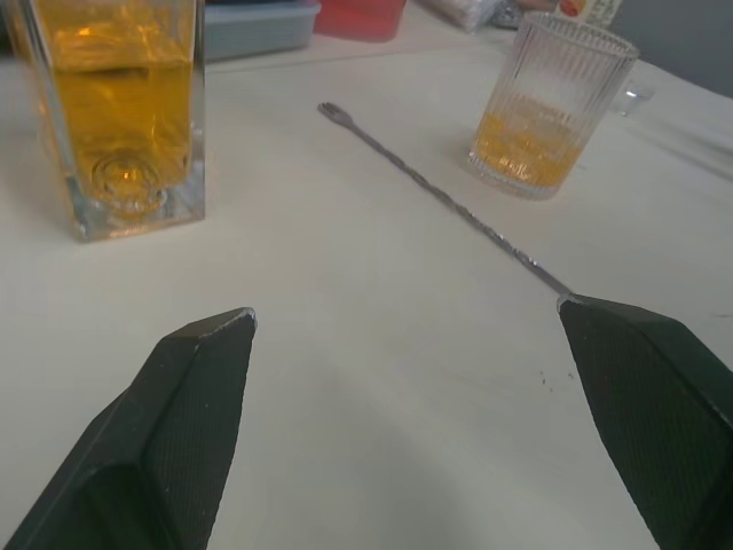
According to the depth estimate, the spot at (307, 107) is 12.6 in from the camera.
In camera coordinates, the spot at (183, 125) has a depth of 6.8 in.
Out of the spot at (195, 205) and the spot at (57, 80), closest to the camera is the spot at (57, 80).
